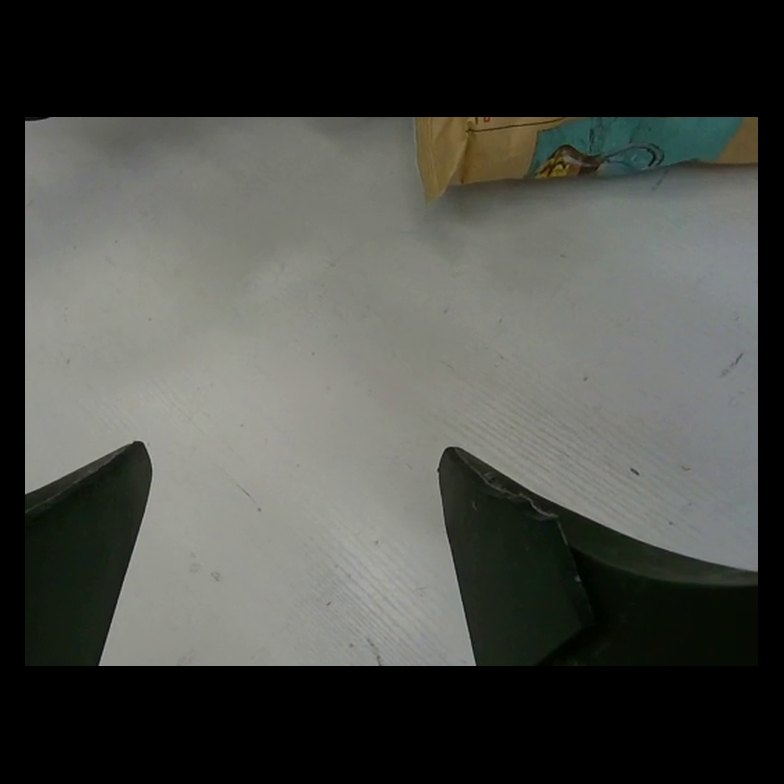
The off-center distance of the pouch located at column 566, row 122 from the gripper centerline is 119 mm to the right.
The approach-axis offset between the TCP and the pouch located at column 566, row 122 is 171 mm.
